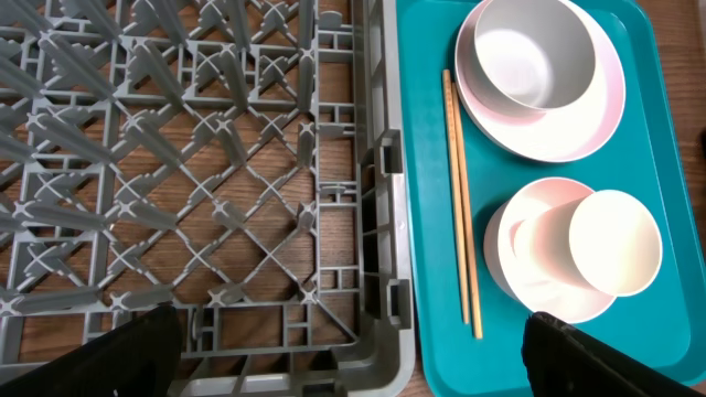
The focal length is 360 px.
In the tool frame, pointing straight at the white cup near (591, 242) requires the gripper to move down.
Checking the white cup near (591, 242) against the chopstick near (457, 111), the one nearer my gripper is the white cup.
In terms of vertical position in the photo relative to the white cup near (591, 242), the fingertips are further down.
